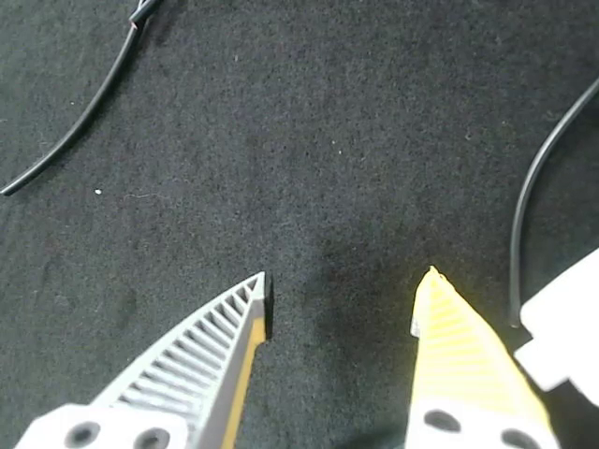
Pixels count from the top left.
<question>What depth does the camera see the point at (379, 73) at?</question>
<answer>roughly 14.2 centimetres</answer>
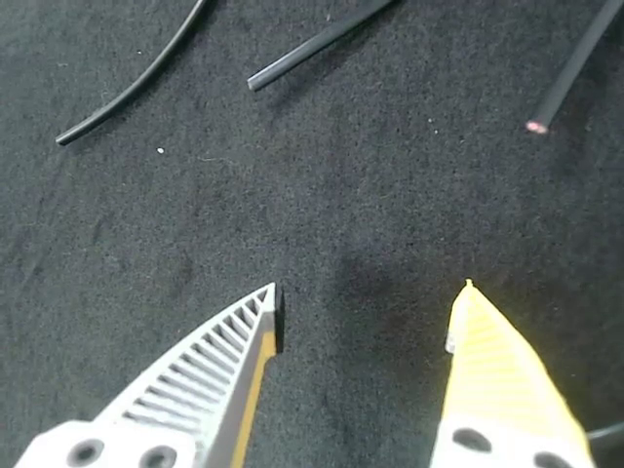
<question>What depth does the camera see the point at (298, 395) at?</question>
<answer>roughly 14.3 centimetres</answer>
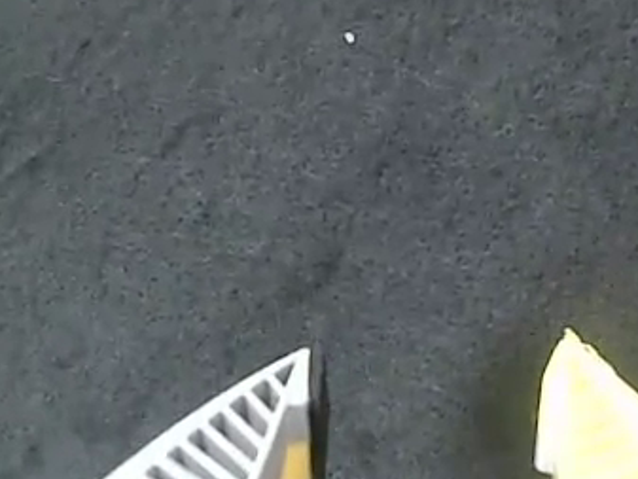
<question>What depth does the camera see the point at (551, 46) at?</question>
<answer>roughly 16.3 centimetres</answer>
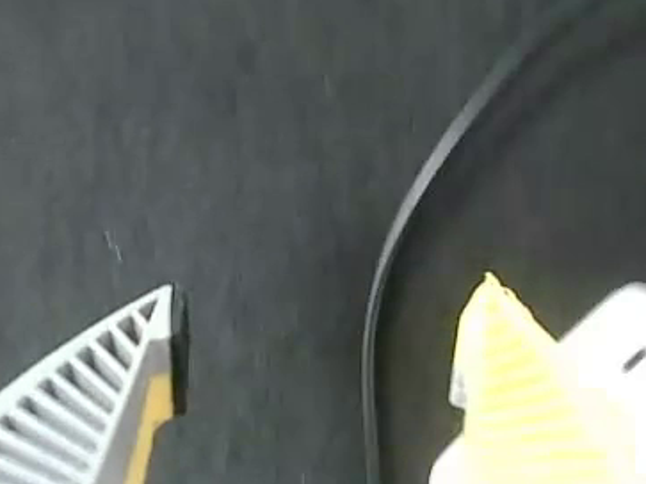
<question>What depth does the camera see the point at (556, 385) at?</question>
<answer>roughly 10.9 centimetres</answer>
